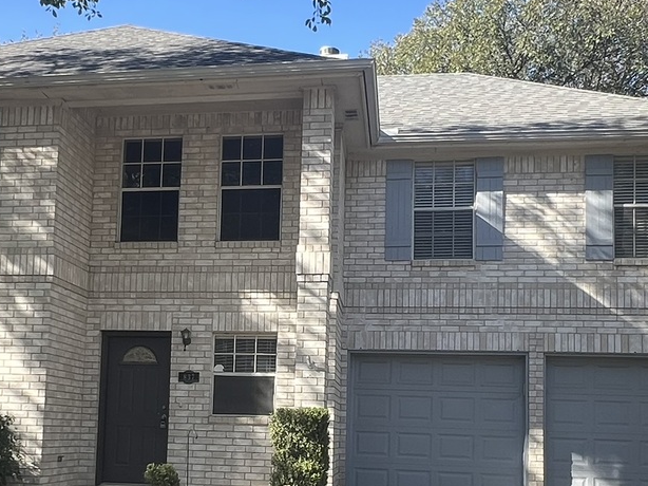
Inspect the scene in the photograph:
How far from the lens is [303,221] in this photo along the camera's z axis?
1067cm

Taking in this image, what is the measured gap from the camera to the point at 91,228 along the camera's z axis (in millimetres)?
11817

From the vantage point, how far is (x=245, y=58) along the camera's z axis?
1095 cm

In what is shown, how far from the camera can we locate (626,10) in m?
24.2

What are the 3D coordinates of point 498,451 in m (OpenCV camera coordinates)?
(2.56, 3.10, 12.13)

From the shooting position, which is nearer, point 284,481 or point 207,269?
point 284,481

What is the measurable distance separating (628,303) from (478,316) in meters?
2.09

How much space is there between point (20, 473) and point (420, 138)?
7.44m

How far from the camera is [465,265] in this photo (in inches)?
498

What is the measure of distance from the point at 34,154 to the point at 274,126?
10.8 ft

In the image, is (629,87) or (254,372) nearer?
(254,372)

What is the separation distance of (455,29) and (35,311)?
19072 millimetres

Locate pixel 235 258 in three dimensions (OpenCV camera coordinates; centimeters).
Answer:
(-124, 24, 1147)

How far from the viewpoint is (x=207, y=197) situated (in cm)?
1176

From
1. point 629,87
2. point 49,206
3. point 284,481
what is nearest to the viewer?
point 284,481

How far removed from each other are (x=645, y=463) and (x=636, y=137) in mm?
4624

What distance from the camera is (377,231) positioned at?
509 inches

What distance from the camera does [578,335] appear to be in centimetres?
1216

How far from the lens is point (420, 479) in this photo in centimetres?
1211

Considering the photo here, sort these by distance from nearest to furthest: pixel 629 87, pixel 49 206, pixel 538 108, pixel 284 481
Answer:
pixel 284 481 → pixel 49 206 → pixel 538 108 → pixel 629 87

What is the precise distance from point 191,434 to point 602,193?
273 inches

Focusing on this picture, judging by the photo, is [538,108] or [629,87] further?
[629,87]

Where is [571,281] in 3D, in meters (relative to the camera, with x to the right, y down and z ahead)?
(3.57, 0.61, 12.42)
